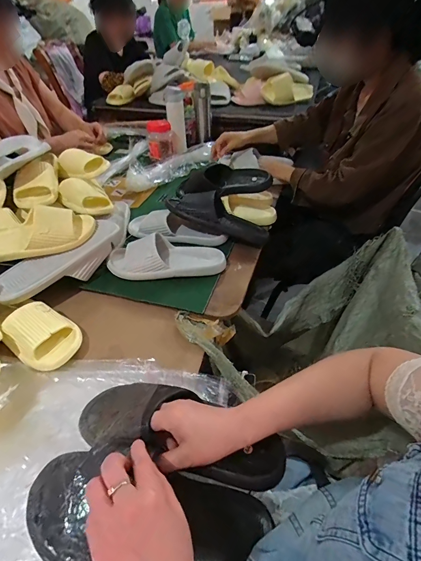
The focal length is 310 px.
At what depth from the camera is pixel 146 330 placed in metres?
0.59

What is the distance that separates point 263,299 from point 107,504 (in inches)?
52.90

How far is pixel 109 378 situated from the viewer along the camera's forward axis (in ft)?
1.67

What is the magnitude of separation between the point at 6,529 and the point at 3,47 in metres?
1.39

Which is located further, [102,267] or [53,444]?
[102,267]

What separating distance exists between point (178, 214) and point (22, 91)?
934 millimetres

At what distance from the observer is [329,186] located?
36.29 inches

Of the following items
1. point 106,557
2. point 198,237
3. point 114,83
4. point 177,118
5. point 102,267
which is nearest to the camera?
point 106,557

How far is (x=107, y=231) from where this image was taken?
2.345 feet

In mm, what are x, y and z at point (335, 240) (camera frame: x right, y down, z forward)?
(408, -131, 1019)

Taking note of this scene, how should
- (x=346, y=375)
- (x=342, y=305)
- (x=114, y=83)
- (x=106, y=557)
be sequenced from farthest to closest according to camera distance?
(x=114, y=83) → (x=342, y=305) → (x=346, y=375) → (x=106, y=557)

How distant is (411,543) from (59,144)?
1316mm

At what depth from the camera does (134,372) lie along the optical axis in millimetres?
520

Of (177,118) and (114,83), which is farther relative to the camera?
(114,83)

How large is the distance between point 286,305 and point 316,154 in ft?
2.12

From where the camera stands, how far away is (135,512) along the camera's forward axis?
0.27 m

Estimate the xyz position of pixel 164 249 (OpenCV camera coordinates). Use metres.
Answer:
(-0.107, -0.072, 0.718)

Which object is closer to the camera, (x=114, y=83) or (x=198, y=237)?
(x=198, y=237)

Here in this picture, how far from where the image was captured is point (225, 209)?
0.83 meters

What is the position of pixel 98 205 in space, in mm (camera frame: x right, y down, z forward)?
(-279, -188, 777)

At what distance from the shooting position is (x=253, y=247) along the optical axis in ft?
2.52

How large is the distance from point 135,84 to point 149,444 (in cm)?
157.2

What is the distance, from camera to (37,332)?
1.785 ft
